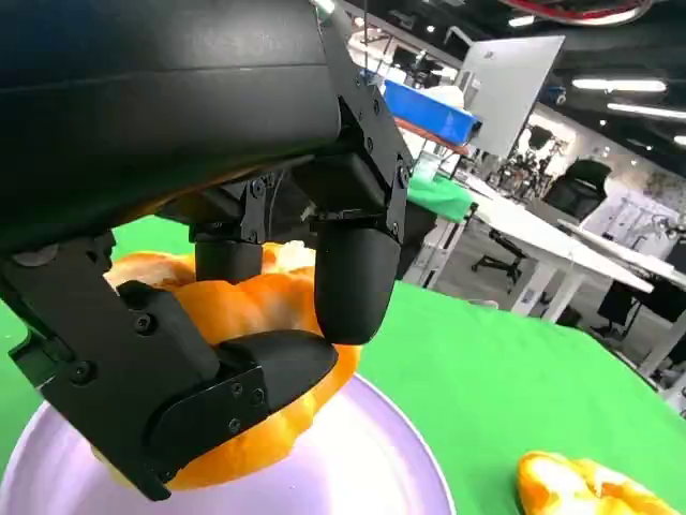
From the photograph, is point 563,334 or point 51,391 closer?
point 51,391

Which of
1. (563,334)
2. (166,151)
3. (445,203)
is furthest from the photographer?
(445,203)

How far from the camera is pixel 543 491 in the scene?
0.241 metres

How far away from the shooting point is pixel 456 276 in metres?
2.994

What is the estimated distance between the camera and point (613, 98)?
15.748ft

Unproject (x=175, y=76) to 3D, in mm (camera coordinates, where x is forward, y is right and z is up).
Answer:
(60, -25, 26)

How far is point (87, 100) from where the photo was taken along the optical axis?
5.4 centimetres

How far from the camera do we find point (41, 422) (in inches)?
6.58

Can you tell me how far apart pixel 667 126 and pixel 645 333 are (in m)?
2.832

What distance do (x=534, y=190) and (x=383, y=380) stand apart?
16.167 feet

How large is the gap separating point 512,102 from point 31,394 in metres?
1.329

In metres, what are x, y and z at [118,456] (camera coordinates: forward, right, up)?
(0.074, -0.041, -0.035)

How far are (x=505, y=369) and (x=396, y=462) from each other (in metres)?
0.231

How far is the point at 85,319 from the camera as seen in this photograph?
6.9 centimetres

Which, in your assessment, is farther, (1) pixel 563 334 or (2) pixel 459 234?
(2) pixel 459 234

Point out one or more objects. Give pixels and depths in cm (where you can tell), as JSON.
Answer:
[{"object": "bread", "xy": [251, 310]}, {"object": "plate", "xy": [366, 472], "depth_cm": 23.8}]

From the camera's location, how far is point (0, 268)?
0.199 ft

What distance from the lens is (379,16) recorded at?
498.1cm
